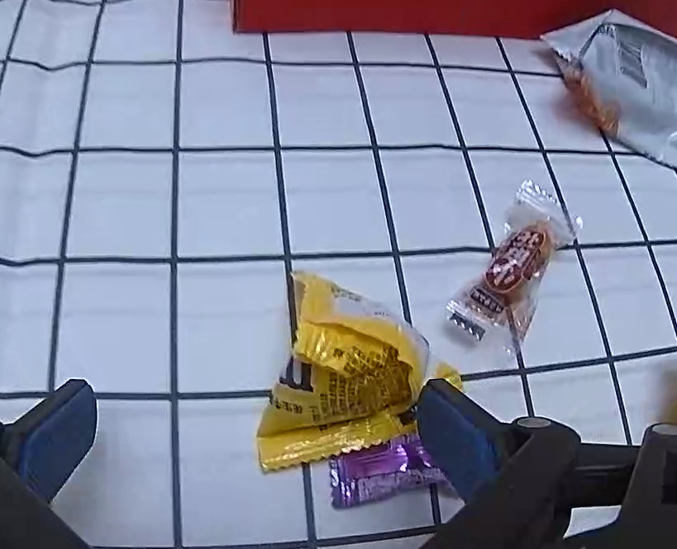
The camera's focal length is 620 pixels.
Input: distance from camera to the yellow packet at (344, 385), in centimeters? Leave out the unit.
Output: 15.7
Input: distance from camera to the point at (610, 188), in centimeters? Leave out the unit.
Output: 25.0
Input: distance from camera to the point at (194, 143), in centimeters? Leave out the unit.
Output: 22.4
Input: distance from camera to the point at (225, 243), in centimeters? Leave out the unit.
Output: 20.7
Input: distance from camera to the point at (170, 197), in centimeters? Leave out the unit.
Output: 21.1
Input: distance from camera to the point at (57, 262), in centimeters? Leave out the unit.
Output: 19.2
